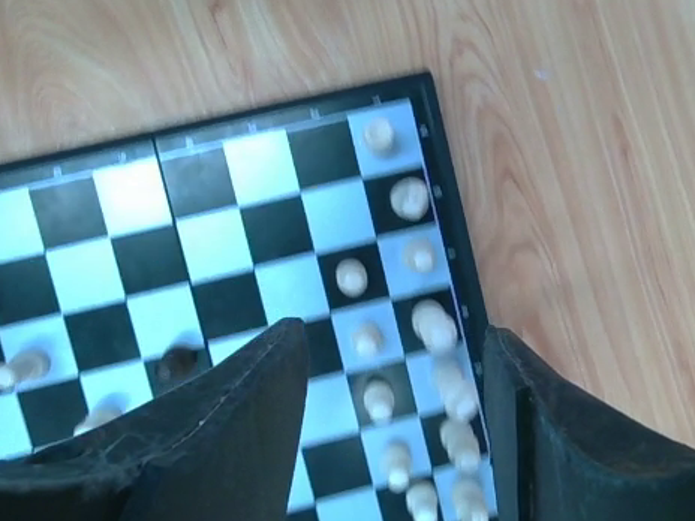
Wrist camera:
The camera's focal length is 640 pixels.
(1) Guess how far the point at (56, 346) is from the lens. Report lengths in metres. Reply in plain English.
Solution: The point at (56, 346) appears at a camera distance of 0.334 m.
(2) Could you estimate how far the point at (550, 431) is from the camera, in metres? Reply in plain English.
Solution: The camera sees the point at (550, 431) at a depth of 0.078 m.
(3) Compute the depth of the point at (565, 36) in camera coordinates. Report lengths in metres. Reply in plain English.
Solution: From the viewpoint of this photo, the point at (565, 36) is 0.337 m away.
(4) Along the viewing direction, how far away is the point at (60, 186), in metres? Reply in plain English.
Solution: In camera coordinates, the point at (60, 186) has a depth of 0.330 m.
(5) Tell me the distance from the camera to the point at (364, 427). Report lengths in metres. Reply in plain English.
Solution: The estimated depth of the point at (364, 427) from the camera is 0.336 m.
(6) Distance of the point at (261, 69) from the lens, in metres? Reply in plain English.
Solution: The point at (261, 69) lies at roughly 0.340 m from the camera.
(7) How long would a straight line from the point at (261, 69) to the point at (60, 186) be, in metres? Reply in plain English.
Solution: The estimated distance from the point at (60, 186) to the point at (261, 69) is 0.114 m.
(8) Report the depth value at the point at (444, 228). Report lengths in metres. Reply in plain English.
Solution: Measured from the camera, the point at (444, 228) is 0.329 m away.
